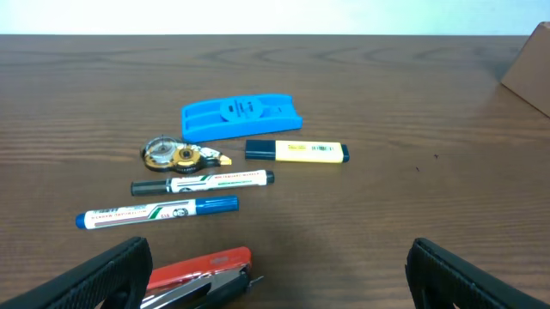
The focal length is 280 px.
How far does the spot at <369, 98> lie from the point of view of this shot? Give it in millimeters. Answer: Approx. 418 millimeters
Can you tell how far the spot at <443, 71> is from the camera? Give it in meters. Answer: Approx. 0.489 meters
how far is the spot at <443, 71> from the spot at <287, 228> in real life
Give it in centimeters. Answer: Approx. 42.6 centimeters
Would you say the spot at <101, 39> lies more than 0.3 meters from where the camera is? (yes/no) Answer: Yes
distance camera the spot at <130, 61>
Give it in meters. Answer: Approx. 0.467 meters
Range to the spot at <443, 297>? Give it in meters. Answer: Approx. 0.078 meters
